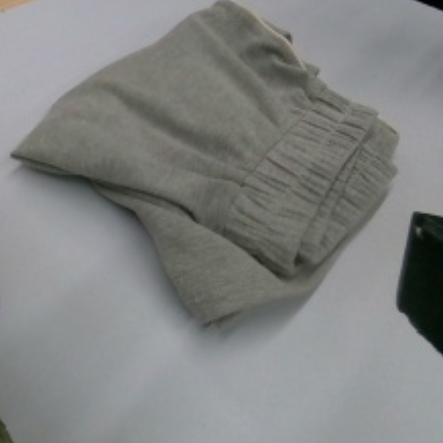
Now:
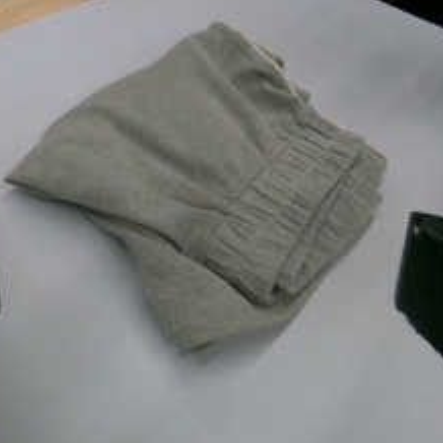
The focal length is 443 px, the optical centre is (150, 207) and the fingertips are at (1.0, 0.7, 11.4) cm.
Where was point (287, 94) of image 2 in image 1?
[297, 68]
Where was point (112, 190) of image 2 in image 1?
[125, 161]
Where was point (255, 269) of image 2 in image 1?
[276, 238]
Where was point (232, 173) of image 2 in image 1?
[247, 145]
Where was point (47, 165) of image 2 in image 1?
[55, 139]
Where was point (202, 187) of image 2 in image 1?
[216, 160]
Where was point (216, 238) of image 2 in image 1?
[235, 208]
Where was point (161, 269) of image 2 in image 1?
[179, 240]
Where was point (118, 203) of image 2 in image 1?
[132, 174]
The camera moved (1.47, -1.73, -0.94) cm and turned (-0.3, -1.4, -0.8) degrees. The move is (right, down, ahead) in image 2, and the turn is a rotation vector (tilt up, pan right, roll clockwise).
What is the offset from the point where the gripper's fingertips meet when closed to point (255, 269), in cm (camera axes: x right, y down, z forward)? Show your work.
Same point in image 1: (276, 238)
Lens distortion: small
With the camera's turn undone = (276, 238) rotated by (0.3, 1.4, 0.8) degrees = (287, 238)
Parallax in x = 287 - 255 = 32 px
Pixels from centre = 287 - 150 = 137 px
Depth = (focal length * move right - pixels from centre * move ahead) / parallax = (443 * 1.47 - 137 * (-0.94)) / 32 = (651.21 - (-128.78)) / 32 = 779.99 / 32 = 24.4 cm
Right of the camera = (x - centre x) * depth / focal length = (255 - 150) * 24.4 / 443 = 5.8 cm
Down from the camera = (y - centre y) * depth / focal length = (269 - 207) * 24.4 / 443 = 3.4 cm
Offset = (right, down, depth) - fingertips = (5.8, 3.4, 24.4) - (1.0, 0.7, 11.4) = (4.8, 2.7, 13.0) cm
Between the fingers? no
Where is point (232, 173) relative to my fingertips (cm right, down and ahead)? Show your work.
Same point in image 1: (247, 145)
Lens distortion: small
With the camera's turn undone = (247, 145) rotated by (0.3, 1.4, 0.8) degrees = (259, 144)
Parallax in y = 144 - 173 = -29 px
Pixels from centre = 144 - 207 = -63 px
Depth = (focal length * move down - pixels from centre * move ahead) / parallax = (443 * (-1.73) - (-63) * (-0.94)) / (-29) = (-766.39 - 59.22) / (-29) = -825.61 / (-29) = 28.5 cm
Right of the camera = (x - centre x) * depth / focal length = (232 - 150) * 28.5 / 443 = 5.3 cm
Down from the camera = (y - centre y) * depth / focal length = (173 - 207) * 28.5 / 443 = -2.2 cm
Offset = (right, down, depth) - fingertips = (5.3, -2.2, 28.5) - (1.0, 0.7, 11.4) = (4.3, -2.9, 17.1) cm
Between the fingers? no
